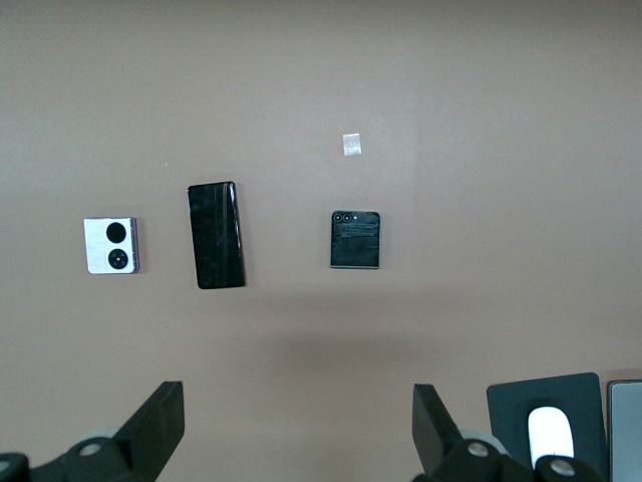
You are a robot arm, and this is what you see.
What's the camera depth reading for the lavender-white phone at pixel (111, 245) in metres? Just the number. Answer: 0.586
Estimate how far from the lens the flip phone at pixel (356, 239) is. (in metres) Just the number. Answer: 0.566
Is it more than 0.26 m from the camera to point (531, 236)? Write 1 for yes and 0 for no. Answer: 1
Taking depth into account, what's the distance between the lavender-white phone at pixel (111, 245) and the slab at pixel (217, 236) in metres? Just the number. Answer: 0.164
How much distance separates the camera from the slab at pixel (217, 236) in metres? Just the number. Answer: 0.576
